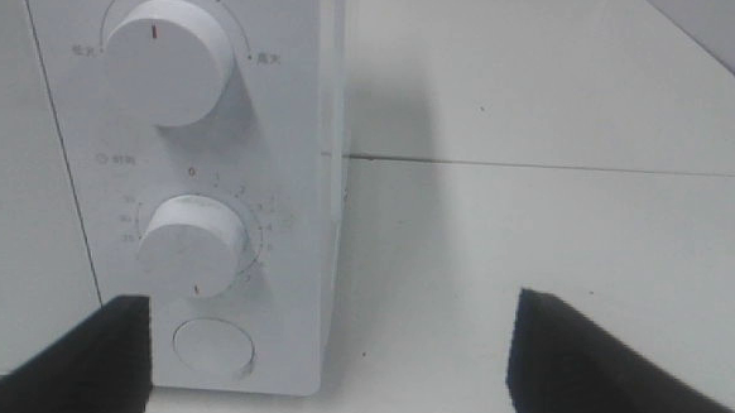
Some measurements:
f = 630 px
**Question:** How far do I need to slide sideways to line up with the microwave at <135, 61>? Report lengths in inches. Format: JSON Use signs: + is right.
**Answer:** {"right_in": -2.2}

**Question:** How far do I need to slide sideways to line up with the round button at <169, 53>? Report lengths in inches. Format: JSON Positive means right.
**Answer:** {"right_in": -1.8}

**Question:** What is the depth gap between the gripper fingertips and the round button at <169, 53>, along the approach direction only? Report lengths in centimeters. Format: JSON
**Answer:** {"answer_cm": 8.8}

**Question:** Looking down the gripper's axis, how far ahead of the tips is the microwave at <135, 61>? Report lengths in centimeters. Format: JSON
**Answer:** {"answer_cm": 8.9}

